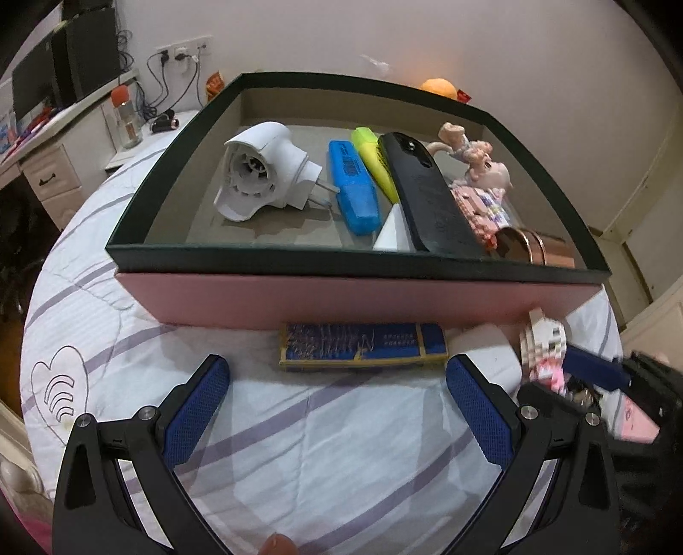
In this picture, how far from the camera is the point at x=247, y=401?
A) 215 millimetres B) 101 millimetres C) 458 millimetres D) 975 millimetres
B
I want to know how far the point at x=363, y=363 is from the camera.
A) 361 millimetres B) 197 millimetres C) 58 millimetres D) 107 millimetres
D
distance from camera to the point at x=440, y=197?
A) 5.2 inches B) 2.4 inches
A
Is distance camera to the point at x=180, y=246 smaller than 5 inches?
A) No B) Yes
B
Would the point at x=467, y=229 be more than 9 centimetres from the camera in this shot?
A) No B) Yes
B
